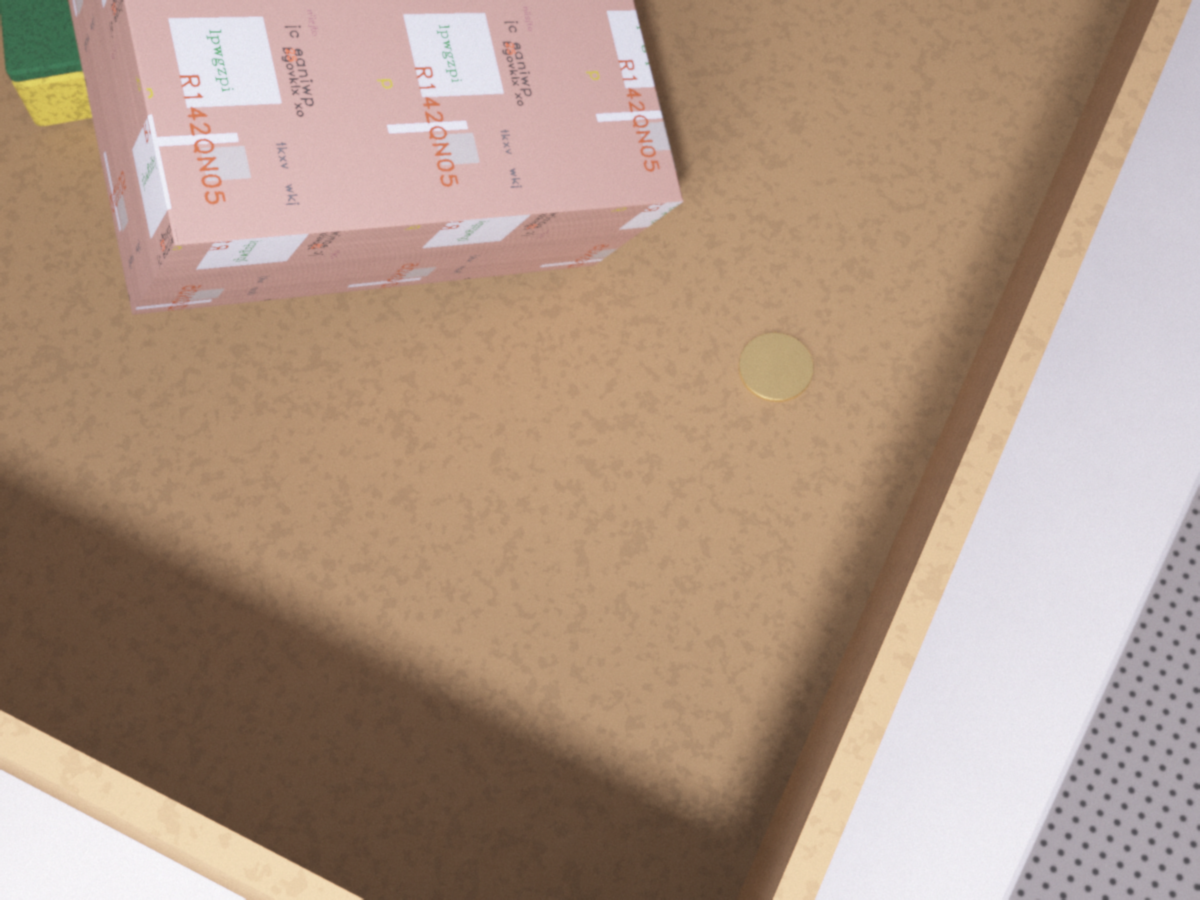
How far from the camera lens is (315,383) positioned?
50.6cm

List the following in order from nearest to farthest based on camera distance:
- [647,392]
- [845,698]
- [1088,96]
[845,698] < [647,392] < [1088,96]

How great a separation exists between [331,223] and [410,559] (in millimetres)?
117

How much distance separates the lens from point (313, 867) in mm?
445

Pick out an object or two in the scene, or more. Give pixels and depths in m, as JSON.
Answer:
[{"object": "coin", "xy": [776, 367], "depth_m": 0.508}]

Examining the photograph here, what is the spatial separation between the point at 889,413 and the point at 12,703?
0.942ft

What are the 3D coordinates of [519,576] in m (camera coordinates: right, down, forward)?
(-0.025, 0.039, 0.481)

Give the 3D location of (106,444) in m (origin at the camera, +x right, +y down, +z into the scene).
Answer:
(-0.158, -0.002, 0.496)

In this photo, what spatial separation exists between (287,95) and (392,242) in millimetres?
50

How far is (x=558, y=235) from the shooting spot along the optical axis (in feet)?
1.557

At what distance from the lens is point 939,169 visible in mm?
541

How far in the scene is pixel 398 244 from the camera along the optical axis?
443 mm

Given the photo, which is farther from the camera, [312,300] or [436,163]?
[312,300]

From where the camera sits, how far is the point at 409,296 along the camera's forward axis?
51.8 centimetres

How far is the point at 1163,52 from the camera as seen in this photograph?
0.357 meters

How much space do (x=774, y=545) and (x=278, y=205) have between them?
185 millimetres

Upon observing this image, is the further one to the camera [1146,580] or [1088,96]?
[1088,96]

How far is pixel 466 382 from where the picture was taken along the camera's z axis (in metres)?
0.506
